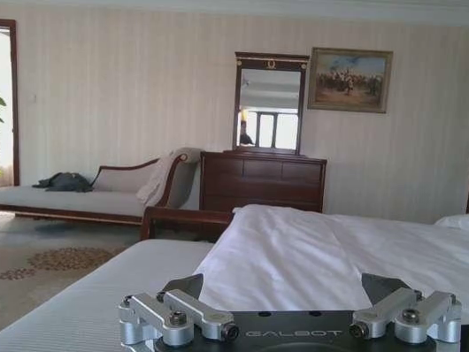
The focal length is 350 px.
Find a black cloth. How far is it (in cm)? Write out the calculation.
Pixel: (63, 182)
Edges: (39, 180), (89, 183)
Apparent size = √((89 - 39)² + (183 - 180)²) = 50 px
Physical size ≈ 49.4 cm
Depth = focal length × physical size / apparent size = 350 × 49.4 / 50 = 345.8 cm
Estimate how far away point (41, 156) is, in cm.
376.1
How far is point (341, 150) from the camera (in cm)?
362.7
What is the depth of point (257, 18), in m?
3.49
